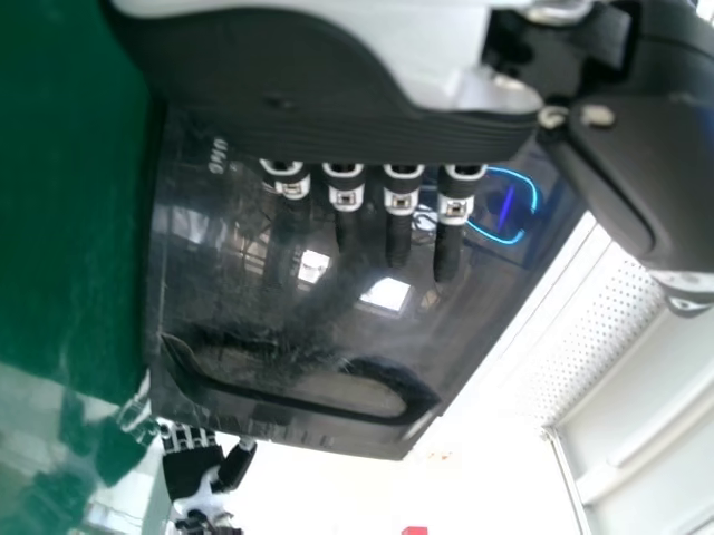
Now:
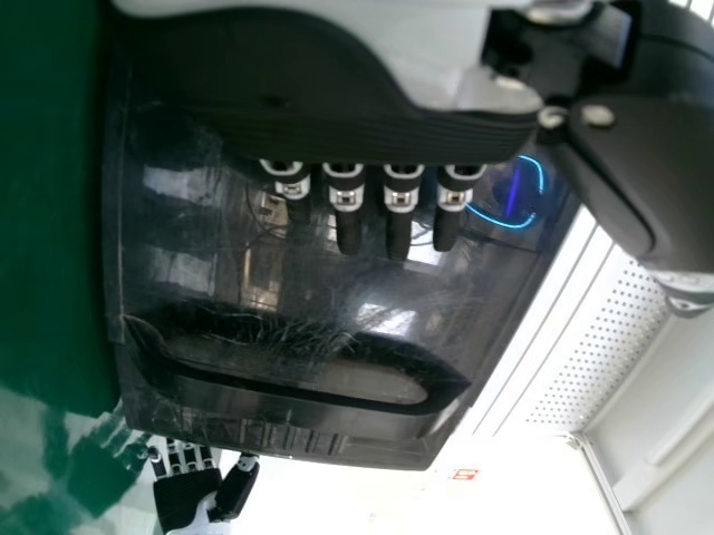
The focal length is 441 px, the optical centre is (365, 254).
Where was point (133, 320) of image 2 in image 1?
[169, 338]
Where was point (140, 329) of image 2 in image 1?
[175, 346]
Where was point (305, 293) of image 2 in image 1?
[313, 329]
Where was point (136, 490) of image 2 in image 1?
[145, 461]
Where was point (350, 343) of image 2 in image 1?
[347, 366]
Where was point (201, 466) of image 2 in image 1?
[205, 443]
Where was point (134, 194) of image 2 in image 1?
[178, 247]
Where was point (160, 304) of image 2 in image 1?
[193, 327]
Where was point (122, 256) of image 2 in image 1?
[164, 291]
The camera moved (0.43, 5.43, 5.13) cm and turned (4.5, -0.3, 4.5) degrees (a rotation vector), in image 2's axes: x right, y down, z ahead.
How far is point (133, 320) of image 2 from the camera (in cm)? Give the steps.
In image 1: (169, 338)
Lens distortion: too large to triangulate
Depth ≈ 23.7 cm
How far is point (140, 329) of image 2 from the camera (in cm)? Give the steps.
In image 1: (175, 346)
Lens distortion: too large to triangulate
Depth ≈ 23.6 cm
